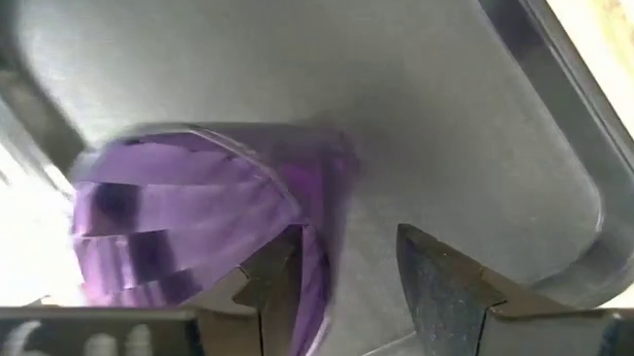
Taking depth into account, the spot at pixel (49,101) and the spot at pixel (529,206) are 393 millimeters apart.
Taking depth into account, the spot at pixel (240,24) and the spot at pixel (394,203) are 169 millimeters apart.
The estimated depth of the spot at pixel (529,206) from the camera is 218 millimeters.
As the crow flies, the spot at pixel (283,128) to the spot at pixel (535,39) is 166 millimeters.
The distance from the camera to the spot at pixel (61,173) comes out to 289 millimeters.
